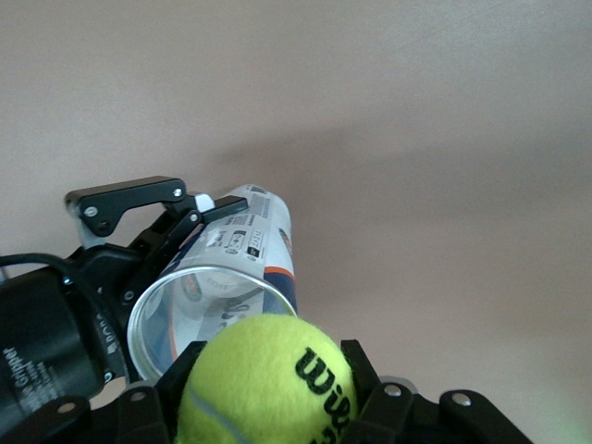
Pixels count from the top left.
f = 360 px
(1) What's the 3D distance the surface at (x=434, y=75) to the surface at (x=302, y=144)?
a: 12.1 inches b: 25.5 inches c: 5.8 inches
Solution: c
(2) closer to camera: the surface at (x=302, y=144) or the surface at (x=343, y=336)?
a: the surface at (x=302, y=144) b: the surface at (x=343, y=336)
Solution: a
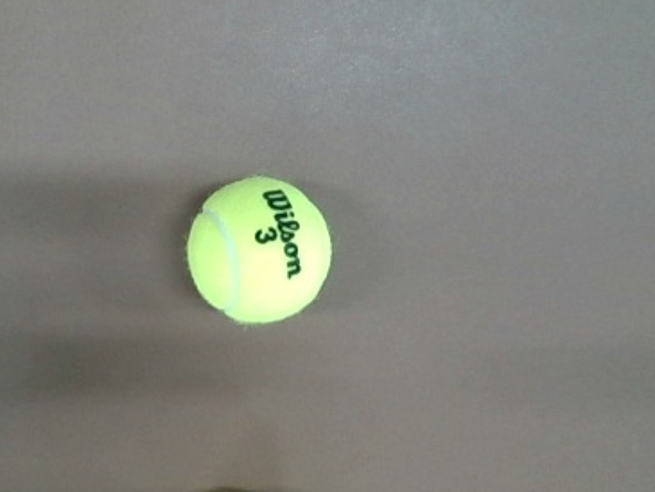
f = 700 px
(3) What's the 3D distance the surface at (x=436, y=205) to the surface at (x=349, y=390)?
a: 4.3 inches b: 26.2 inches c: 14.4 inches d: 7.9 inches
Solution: a
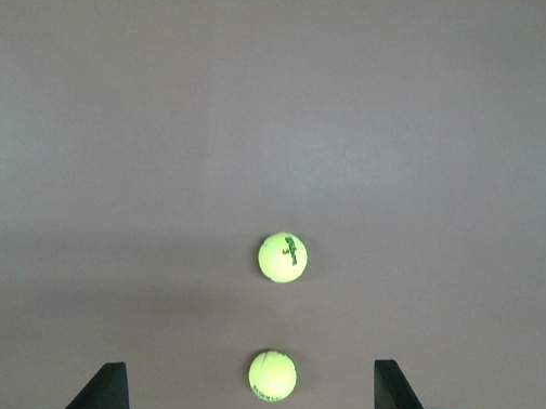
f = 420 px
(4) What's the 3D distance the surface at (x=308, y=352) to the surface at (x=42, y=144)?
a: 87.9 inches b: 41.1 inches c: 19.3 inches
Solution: c
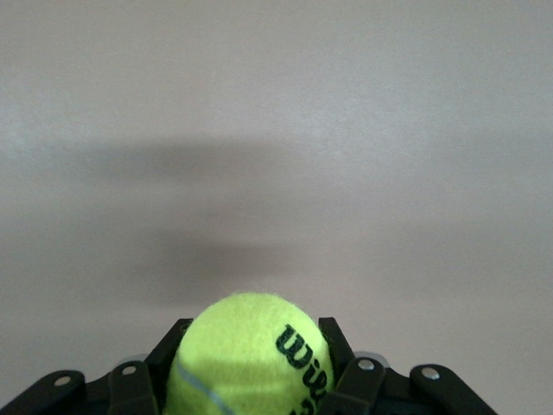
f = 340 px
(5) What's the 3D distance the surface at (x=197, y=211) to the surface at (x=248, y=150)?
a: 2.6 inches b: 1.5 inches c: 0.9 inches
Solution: a
